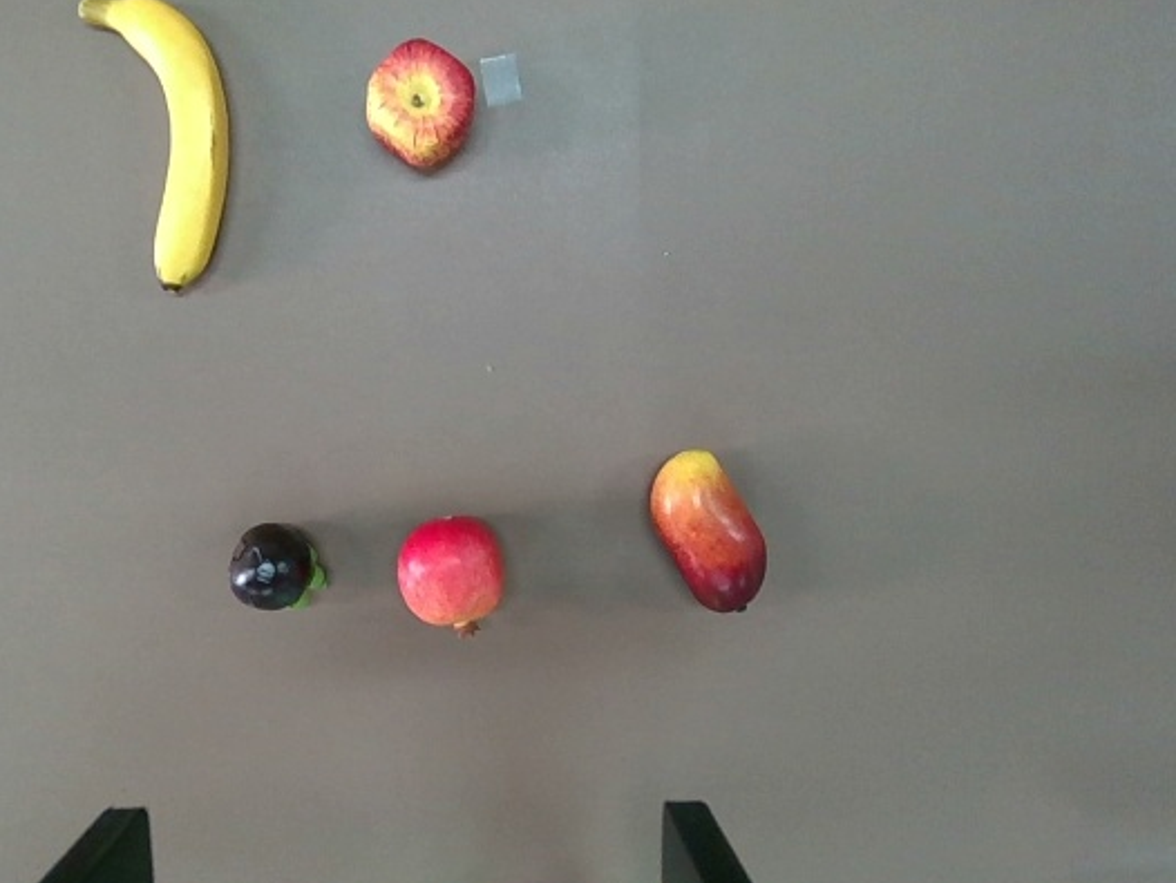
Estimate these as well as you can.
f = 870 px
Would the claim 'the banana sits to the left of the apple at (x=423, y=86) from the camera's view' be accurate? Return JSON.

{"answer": "yes"}

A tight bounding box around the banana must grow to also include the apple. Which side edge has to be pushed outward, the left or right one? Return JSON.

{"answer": "right"}

